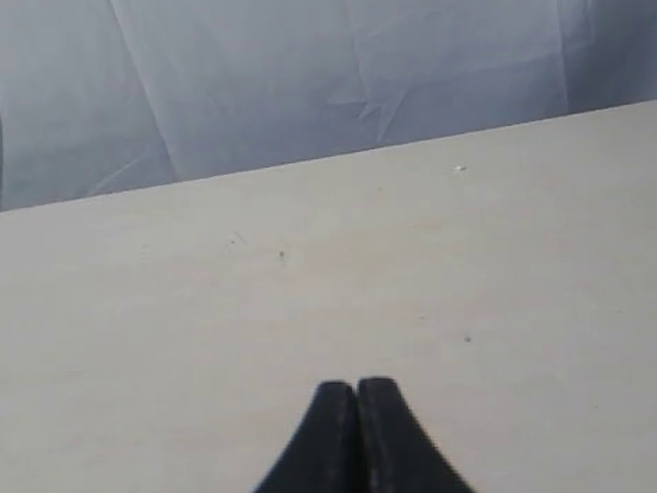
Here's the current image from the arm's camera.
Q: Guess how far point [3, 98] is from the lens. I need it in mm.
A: That's 825 mm.
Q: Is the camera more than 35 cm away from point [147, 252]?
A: yes
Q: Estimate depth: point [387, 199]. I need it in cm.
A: Around 60.2 cm.
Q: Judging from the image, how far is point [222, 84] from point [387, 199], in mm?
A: Straight line: 310 mm.
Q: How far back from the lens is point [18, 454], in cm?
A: It's 41.1 cm away.
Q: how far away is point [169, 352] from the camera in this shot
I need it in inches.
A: Looks like 18.5 in.
